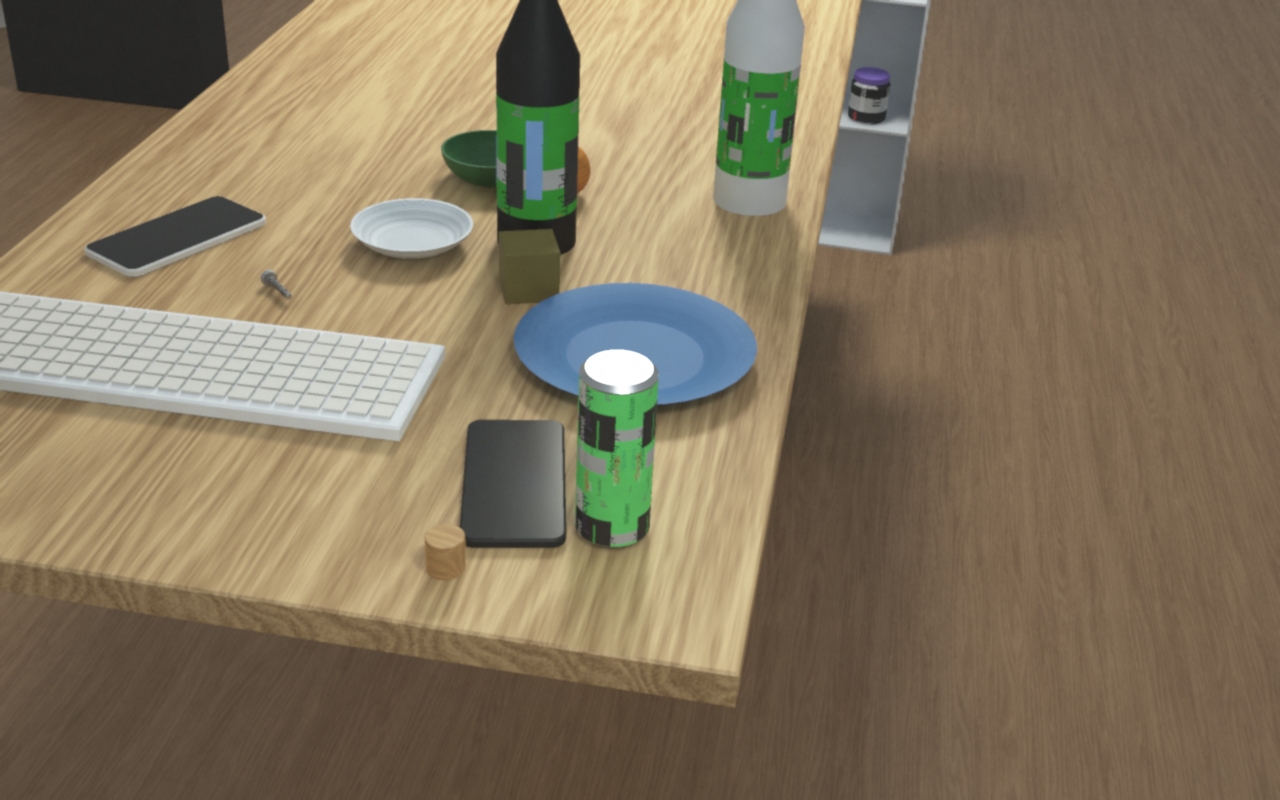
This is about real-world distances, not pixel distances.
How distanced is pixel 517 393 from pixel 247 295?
28.9cm

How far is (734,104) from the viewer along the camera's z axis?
4.811 feet

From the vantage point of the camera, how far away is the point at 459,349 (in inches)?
49.87

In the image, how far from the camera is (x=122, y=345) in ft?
3.984

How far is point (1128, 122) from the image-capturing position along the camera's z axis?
151.80 inches

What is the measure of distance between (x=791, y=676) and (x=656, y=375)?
1130mm

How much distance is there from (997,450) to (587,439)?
165.7cm

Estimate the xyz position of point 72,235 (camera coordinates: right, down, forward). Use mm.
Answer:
(-535, -155, 1413)

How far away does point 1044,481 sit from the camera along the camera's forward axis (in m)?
2.457

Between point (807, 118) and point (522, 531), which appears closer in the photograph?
point (522, 531)

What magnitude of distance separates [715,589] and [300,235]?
24.95 inches

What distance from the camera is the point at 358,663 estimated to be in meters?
2.017

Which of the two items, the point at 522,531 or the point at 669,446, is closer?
the point at 522,531

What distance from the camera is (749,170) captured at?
149.3cm

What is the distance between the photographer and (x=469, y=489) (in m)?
1.083

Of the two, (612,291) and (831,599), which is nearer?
(612,291)

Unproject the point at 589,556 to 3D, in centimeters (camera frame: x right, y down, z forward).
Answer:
(-3.5, 10.8, 103.7)
